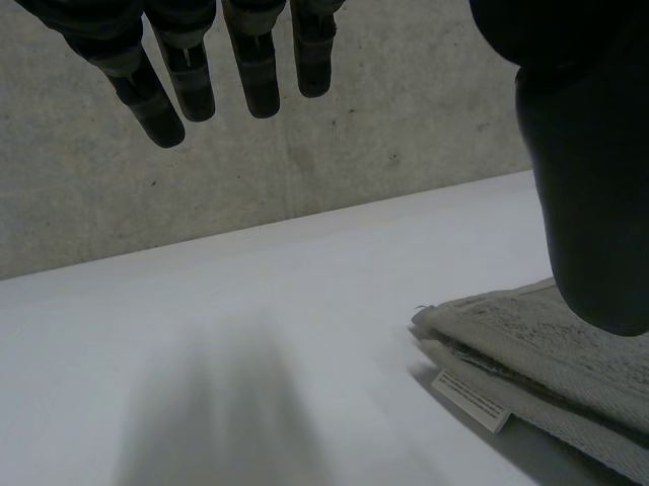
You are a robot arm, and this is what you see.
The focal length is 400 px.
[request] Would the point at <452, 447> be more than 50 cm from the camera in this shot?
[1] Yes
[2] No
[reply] 2
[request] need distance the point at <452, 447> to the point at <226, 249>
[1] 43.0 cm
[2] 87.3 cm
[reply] 1
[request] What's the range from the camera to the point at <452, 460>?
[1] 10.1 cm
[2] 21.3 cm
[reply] 2
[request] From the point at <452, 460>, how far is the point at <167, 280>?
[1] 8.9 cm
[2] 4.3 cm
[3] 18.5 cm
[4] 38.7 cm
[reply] 4
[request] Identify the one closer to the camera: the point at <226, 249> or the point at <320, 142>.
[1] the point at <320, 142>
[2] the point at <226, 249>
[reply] 2
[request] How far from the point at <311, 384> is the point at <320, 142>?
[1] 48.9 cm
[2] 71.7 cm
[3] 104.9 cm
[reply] 1
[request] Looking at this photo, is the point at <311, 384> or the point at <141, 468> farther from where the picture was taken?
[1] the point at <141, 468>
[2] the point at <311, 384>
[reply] 2
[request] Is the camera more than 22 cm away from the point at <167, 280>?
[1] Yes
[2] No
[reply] 1
